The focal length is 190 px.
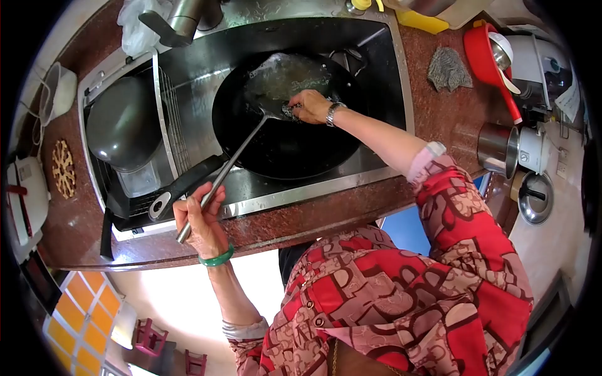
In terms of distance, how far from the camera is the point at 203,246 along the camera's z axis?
0.813 feet

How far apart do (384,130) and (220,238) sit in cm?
31.5

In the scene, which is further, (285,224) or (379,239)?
(379,239)

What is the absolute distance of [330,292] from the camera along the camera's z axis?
0.209 metres

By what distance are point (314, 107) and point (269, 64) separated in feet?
0.640

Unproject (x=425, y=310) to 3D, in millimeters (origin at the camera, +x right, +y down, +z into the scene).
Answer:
(103, 102, 112)

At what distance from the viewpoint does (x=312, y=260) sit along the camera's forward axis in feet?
1.230

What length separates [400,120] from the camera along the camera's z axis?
346 mm

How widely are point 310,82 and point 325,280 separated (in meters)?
0.433

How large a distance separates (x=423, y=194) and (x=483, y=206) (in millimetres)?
95

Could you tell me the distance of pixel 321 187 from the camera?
34.6cm

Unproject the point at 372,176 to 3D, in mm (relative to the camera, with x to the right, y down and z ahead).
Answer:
(138, -23, 361)

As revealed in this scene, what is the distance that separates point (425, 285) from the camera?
139 millimetres

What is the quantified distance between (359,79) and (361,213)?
0.996ft

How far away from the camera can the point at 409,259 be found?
169mm

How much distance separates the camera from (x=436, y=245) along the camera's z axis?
6.88 inches

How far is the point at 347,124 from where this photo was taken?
316 mm

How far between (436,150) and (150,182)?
1.630ft

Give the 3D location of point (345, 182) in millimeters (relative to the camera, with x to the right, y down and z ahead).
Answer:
(79, -10, 351)
